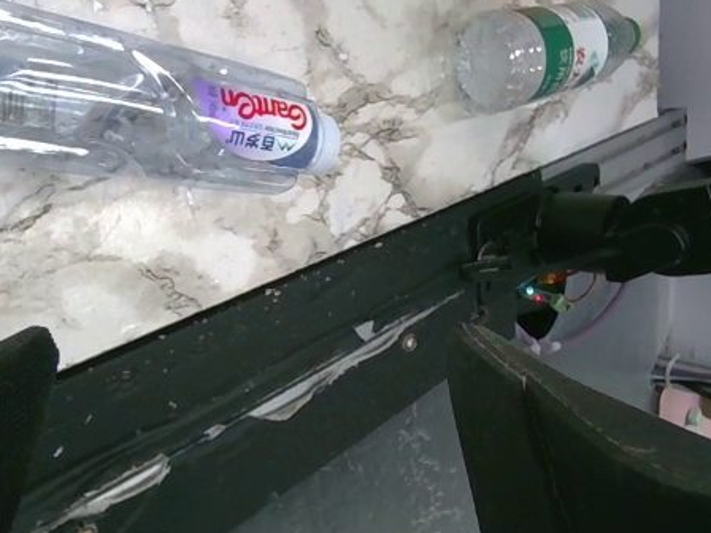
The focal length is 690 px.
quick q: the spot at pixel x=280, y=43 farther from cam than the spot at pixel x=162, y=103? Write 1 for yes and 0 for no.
1
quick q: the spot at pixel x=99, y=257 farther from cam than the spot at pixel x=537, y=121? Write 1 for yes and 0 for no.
0
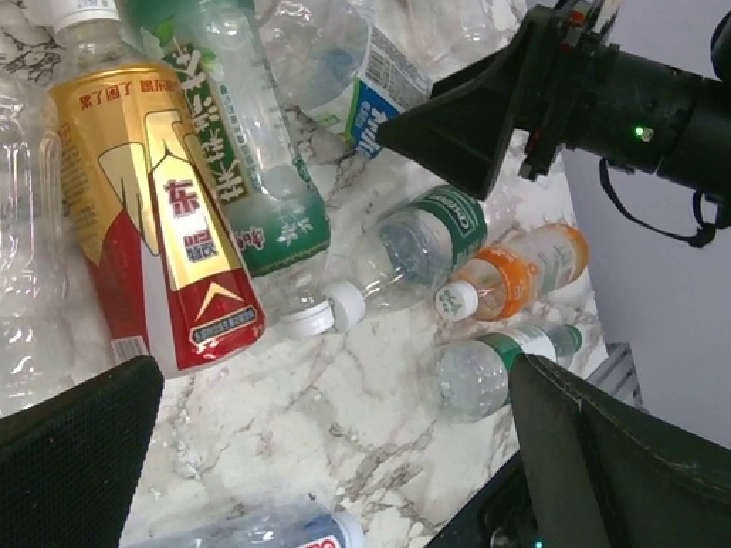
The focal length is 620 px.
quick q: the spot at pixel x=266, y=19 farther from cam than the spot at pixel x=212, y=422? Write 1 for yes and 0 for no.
1
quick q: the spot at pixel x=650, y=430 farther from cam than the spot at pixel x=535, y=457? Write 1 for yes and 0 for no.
0
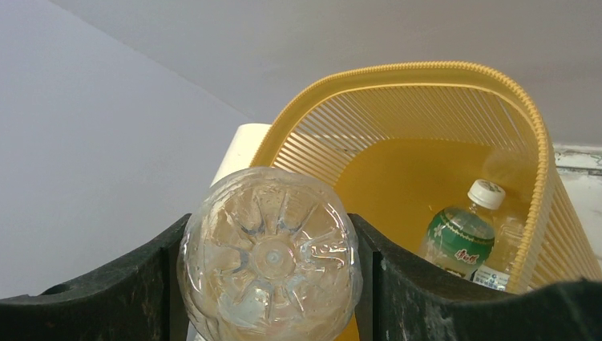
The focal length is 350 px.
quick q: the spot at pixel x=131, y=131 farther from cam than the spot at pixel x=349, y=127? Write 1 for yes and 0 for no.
1
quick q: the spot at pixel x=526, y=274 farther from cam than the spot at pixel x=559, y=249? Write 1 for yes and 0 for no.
0
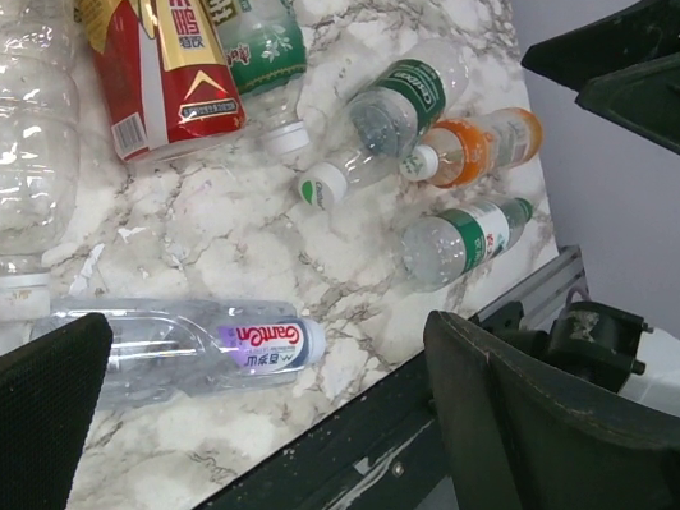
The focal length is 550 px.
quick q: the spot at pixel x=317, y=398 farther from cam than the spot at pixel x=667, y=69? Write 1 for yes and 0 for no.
1
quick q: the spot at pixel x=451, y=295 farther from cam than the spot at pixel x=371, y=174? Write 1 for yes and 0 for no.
1
